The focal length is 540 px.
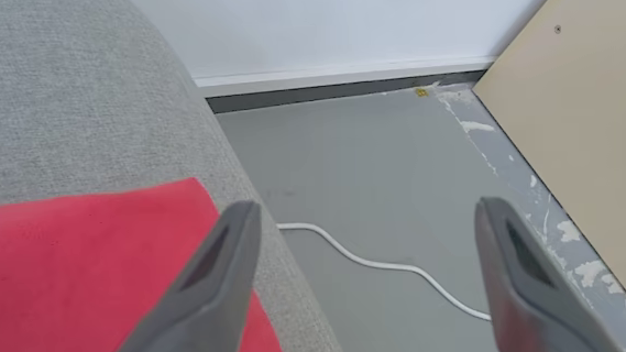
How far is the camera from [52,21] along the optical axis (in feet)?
1.057

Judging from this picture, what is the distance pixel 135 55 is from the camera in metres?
0.338

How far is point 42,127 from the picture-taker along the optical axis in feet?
0.888

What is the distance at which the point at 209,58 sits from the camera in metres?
0.686

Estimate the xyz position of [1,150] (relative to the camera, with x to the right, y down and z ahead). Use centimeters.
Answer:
(-13.4, -1.1, 25.3)

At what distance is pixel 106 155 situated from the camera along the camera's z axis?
27.6 centimetres

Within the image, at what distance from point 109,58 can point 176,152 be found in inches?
2.89

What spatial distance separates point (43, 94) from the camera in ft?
0.935

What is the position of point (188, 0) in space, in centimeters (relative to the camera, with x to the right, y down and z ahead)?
(-12.9, -18.5, 60.1)

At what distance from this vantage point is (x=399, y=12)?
0.770 metres

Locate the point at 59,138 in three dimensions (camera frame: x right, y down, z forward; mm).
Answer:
(-118, -17, 271)

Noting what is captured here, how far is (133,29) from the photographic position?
1.164ft

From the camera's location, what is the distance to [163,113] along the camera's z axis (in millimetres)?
314
